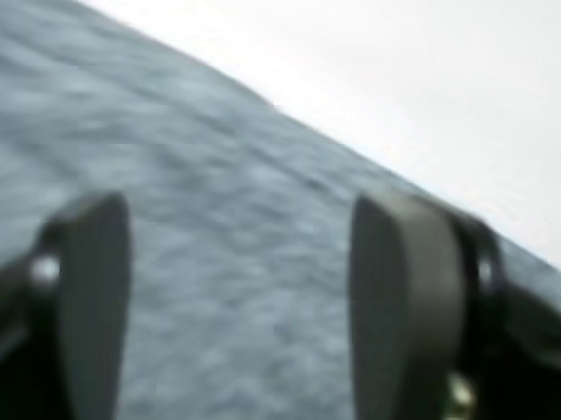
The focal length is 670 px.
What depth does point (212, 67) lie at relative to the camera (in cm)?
21.6

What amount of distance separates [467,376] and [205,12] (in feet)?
0.56

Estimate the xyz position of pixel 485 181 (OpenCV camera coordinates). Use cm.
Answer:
(6.4, -0.8, 21.5)

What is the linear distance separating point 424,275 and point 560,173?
0.498ft

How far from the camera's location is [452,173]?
0.21m

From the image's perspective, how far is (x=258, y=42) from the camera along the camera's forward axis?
0.22 meters

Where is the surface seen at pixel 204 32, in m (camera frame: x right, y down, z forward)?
(-0.025, -0.057, 0.221)

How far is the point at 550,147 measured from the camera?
222 mm

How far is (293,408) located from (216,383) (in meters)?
0.02

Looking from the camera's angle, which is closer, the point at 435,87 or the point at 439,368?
the point at 439,368

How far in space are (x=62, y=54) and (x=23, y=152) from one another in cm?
3.5

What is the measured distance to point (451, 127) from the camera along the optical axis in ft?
0.72

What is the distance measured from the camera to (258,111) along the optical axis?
213mm

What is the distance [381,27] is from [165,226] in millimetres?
100

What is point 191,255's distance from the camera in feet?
0.64

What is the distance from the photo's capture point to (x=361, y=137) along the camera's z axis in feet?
0.70

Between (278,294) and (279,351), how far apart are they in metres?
0.02

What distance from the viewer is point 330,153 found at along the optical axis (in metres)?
0.21

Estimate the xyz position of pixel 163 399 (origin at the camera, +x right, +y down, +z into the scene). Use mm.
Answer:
(-33, 53, 178)

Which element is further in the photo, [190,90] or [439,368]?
[190,90]
